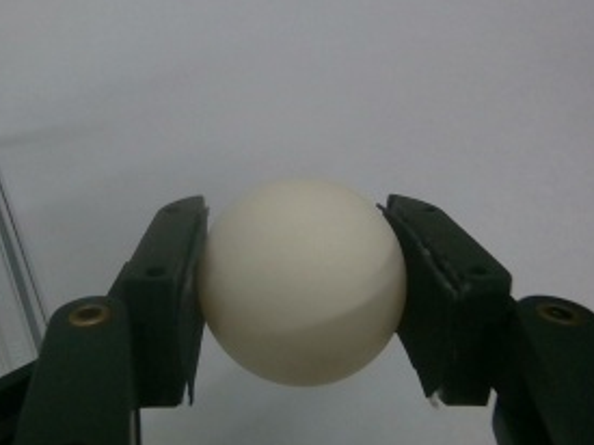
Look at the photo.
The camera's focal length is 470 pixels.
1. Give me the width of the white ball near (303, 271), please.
36 millimeters
